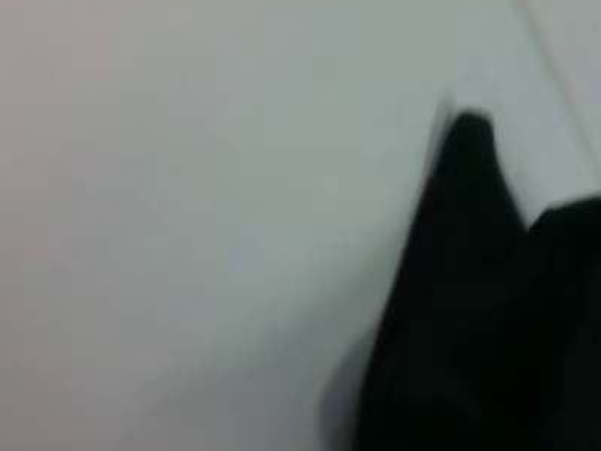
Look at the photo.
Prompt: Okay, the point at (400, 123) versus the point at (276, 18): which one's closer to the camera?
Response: the point at (276, 18)

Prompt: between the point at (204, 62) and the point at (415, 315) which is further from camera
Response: the point at (415, 315)

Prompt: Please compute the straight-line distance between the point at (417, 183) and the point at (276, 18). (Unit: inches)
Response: 2.7 in

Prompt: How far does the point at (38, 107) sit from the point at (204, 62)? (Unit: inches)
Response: 1.9 in

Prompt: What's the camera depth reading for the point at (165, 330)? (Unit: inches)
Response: 7.0 in

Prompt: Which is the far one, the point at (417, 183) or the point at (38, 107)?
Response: the point at (417, 183)

